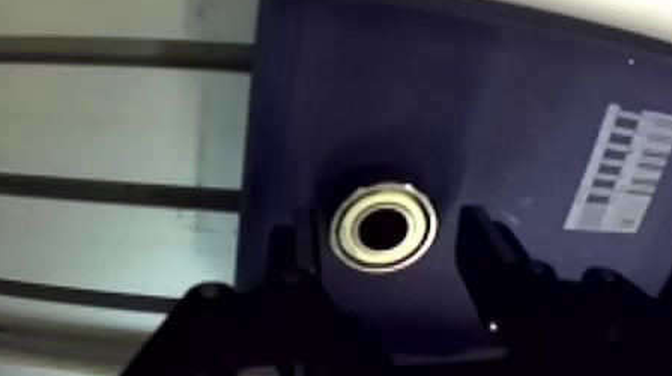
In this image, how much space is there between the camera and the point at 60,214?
188 millimetres

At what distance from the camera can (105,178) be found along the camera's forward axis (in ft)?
0.596

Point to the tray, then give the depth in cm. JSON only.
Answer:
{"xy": [483, 80], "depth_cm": 17.0}

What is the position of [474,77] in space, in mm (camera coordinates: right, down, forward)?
(42, -33, 169)

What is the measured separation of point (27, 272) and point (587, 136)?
0.211 m

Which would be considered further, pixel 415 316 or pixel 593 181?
pixel 415 316

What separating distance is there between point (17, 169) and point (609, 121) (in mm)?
204

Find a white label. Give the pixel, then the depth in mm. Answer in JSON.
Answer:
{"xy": [629, 170], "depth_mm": 191}

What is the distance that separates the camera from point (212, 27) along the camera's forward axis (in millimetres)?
160

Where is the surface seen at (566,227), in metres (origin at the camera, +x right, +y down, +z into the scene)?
(0.085, 0.015, 0.202)

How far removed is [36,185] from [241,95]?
82mm

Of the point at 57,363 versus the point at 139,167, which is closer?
the point at 139,167

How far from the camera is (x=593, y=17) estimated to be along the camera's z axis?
0.168 metres

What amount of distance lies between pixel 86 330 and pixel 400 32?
0.169m

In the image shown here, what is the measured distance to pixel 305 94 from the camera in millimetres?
167

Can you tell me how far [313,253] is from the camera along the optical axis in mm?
150

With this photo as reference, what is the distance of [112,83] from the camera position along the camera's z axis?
166 millimetres

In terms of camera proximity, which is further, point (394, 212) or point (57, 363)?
point (57, 363)

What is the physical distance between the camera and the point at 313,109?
0.557 ft
